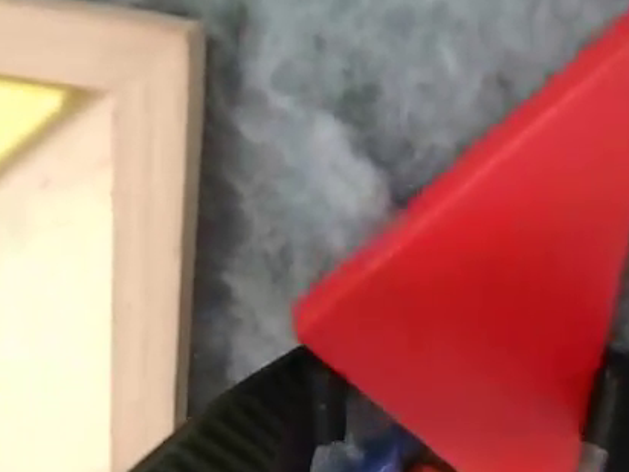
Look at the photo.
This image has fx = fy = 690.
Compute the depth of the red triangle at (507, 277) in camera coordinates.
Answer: 0.100 m.
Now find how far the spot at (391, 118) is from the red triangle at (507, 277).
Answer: 0.029 m.
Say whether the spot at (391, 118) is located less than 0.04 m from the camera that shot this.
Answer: No.
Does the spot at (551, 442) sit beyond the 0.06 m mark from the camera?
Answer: Yes.
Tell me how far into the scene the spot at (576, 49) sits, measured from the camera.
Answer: 0.094 m.
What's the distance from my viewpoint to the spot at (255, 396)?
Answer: 0.104 m.
